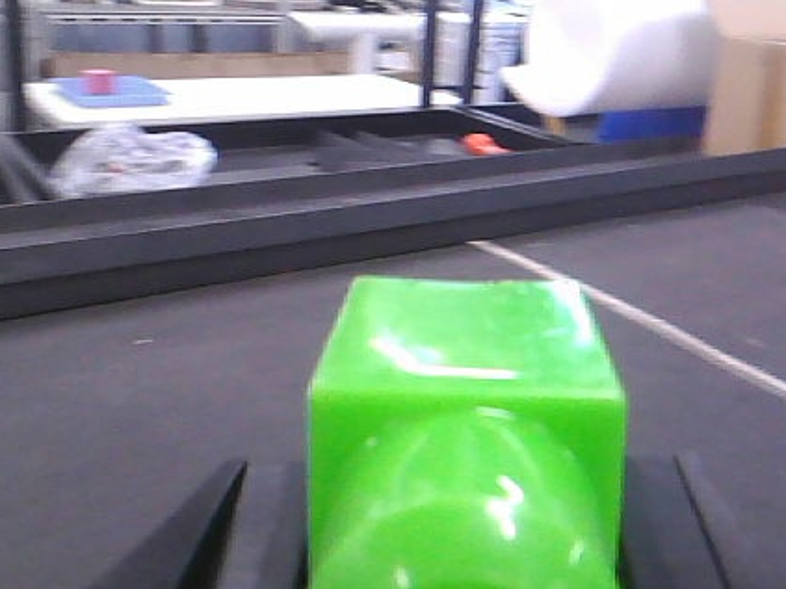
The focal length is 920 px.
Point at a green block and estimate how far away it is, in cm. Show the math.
Location: (465, 391)
Edge pixels: (309, 510), (621, 510)
Apparent size = 621 − 309 = 312 px
Real size ≈ 3.4 cm
Distance from the camera = focal length × real size / apparent size = 920 × 3.4 / 312 = 10.0 cm
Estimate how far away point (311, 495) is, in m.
0.11
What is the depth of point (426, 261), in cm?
118.6
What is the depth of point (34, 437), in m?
0.73
